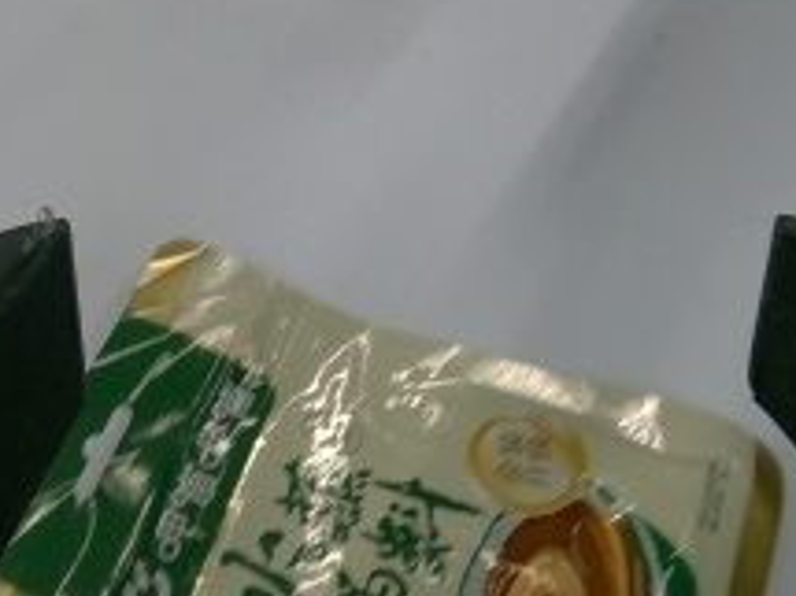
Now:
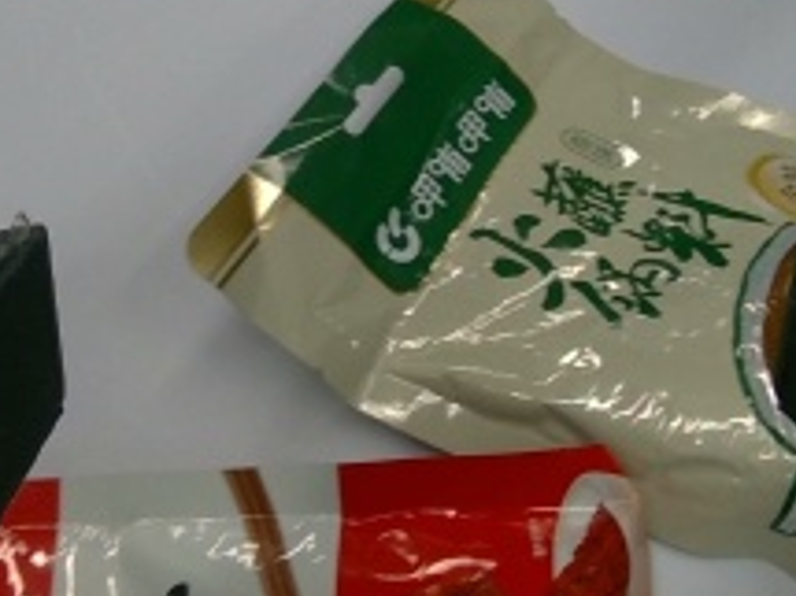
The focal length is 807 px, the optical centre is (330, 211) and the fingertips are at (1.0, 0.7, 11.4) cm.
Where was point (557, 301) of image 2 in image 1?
out of view
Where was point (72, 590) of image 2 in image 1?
out of view
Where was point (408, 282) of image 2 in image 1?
out of view
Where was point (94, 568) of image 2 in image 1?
out of view
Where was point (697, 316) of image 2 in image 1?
out of view
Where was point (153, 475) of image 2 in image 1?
out of view
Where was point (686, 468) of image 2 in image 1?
out of view
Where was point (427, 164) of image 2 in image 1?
[170, 497]
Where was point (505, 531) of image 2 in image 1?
out of view
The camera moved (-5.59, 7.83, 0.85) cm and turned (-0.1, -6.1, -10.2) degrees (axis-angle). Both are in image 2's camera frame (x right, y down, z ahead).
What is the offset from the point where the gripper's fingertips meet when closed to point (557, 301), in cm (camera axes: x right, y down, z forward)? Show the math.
Same point in image 1: out of view, so can't triangulate
Estimated depth ≈ 18.2 cm
Right of the camera = (x - centre x) · depth / focal length = (557 - 330) · 18.2 / 807 = 5.1 cm
Down from the camera = (y - centre y) · depth / focal length = (301 - 211) · 18.2 / 807 = 2.0 cm
From the fingertips = (right, down, depth) - fingertips = (5.1, 2.0, 18.2) - (1.0, 0.7, 11.4) = (4.1, 1.3, 6.8) cm
Between the fingers? no
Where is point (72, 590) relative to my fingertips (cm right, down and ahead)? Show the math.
Same point in image 1: out of view, so can't triangulate
Estimated depth ≈ 15.5 cm
Right of the camera = (x - centre x) · depth / focal length = (72 - 330) · 15.5 / 807 = -5.0 cm
Down from the camera = (y - centre y) · depth / focal length = (590 - 211) · 15.5 / 807 = 7.3 cm
From the fingertips = (right, down, depth) - fingertips = (-5.0, 7.3, 15.5) - (1.0, 0.7, 11.4) = (-6.0, 6.6, 4.1) cm
Between the fingers? no
